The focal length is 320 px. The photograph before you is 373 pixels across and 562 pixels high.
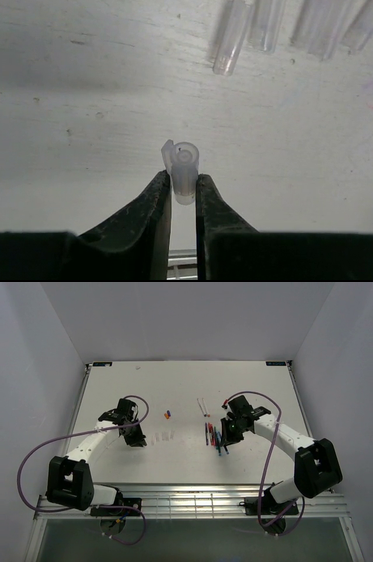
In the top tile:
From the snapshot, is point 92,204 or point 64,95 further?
point 92,204

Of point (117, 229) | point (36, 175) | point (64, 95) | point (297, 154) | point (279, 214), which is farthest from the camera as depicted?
point (279, 214)

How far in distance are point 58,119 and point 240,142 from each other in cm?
12.2

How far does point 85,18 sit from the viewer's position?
6.21 inches

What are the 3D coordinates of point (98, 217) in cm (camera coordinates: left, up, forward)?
(6.6, -5.8, 24.1)

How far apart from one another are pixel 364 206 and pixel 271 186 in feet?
0.431

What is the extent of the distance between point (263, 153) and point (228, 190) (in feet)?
0.139

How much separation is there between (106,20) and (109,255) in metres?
0.141

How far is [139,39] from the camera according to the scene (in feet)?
0.557

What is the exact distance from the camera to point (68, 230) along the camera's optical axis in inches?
9.47

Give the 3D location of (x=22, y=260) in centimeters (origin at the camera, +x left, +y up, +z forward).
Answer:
(1.7, -1.2, 3.3)

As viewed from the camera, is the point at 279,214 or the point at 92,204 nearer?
the point at 92,204

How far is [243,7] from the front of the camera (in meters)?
0.172

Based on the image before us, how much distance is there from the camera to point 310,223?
31.7 centimetres

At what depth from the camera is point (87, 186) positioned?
22.0 centimetres

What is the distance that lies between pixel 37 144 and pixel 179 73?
0.095 meters

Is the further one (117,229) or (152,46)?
(152,46)

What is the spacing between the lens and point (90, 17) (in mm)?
158

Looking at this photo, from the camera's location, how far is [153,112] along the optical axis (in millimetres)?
198

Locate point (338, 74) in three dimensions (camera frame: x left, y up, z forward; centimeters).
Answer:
(-10.4, 4.5, 21.4)

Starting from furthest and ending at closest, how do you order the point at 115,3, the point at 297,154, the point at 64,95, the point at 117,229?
the point at 297,154, the point at 64,95, the point at 115,3, the point at 117,229

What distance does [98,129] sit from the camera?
0.196 meters

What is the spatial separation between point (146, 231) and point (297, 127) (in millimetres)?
182
